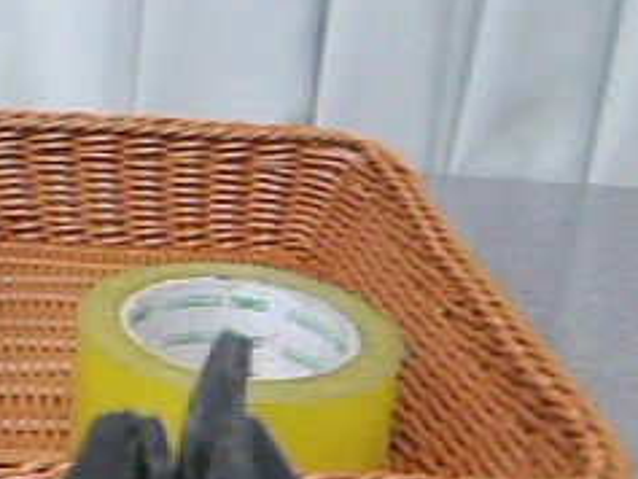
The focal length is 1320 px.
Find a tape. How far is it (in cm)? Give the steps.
Location: (324, 388)
Opposite edges: (79, 345), (395, 382)
Apparent span = √((395 - 79)² + (382 - 345)²) = 318 px
Real span ≈ 10.1 cm
Depth = focal length · real span / apparent span = 1320 · 10.1 / 318 = 41.9 cm
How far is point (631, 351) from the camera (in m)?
0.620
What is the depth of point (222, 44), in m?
0.820
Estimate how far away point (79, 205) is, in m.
0.648
